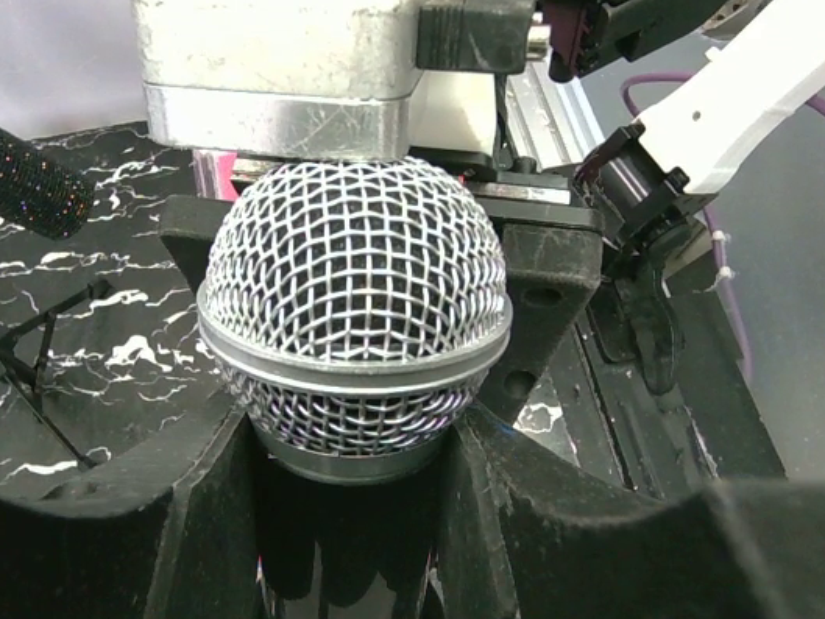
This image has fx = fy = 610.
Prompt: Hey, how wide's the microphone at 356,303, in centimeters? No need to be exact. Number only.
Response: 5

